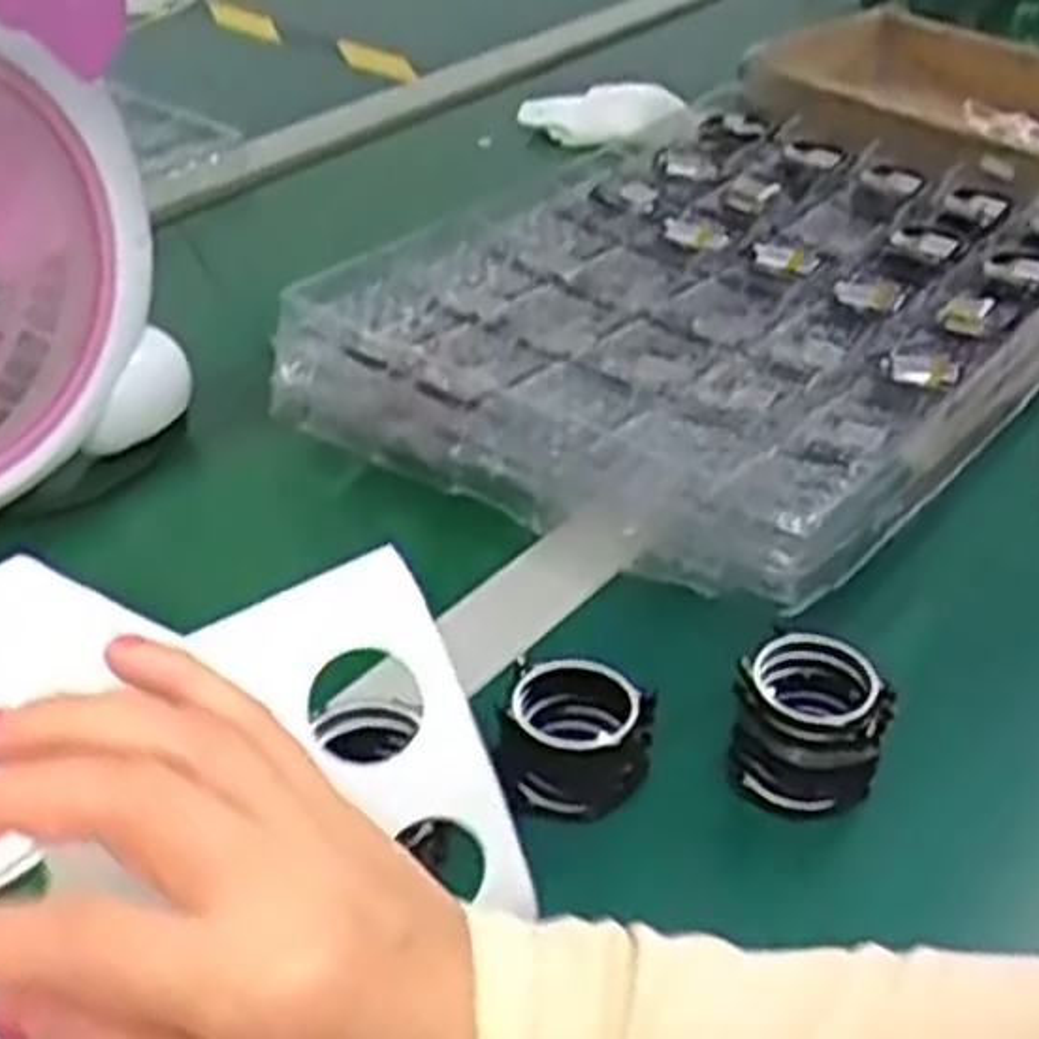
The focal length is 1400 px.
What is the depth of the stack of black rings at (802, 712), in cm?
51.7
